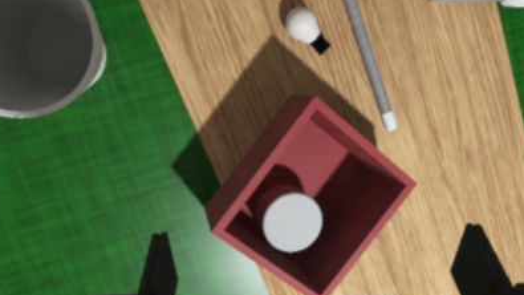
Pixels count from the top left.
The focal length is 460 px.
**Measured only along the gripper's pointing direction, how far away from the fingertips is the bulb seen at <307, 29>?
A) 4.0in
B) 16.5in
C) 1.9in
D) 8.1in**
D) 8.1in

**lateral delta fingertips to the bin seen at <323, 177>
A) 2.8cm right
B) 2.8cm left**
A) 2.8cm right

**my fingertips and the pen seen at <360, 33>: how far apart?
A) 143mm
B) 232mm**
B) 232mm

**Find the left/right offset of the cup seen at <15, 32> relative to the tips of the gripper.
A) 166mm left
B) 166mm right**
A) 166mm left

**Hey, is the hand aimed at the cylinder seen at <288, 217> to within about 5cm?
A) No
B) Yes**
A) No

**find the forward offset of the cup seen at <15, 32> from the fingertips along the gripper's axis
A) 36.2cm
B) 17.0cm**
B) 17.0cm

